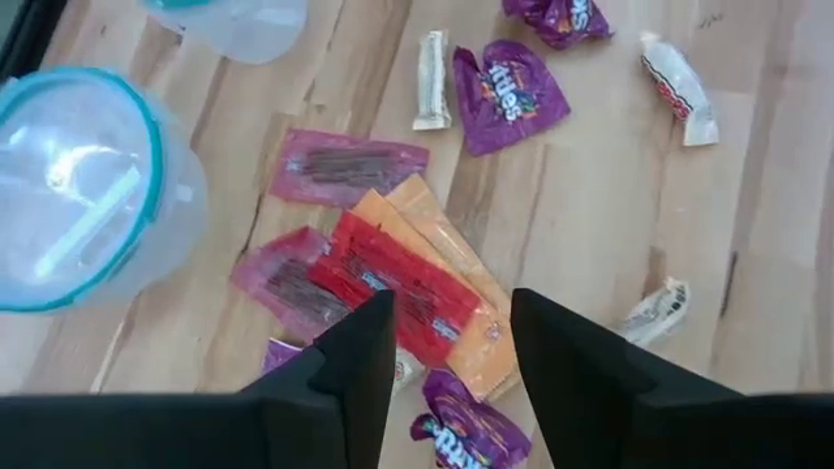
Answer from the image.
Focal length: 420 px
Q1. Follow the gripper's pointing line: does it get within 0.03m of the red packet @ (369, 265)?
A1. No

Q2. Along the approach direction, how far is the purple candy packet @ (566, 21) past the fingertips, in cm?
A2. 22.4

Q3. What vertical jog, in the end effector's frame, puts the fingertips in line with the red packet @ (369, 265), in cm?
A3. 6.2 down

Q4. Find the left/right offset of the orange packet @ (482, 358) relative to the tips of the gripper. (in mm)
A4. 30 to the right

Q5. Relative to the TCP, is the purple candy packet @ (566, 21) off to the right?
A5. Yes

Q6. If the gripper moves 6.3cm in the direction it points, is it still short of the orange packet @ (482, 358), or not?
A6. Yes

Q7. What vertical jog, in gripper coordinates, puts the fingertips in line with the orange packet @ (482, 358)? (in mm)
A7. 111 down

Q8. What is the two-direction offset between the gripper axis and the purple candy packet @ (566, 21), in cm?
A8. 8.9 to the right; 9.7 up

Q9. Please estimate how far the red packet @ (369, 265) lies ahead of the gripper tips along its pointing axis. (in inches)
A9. 6.8

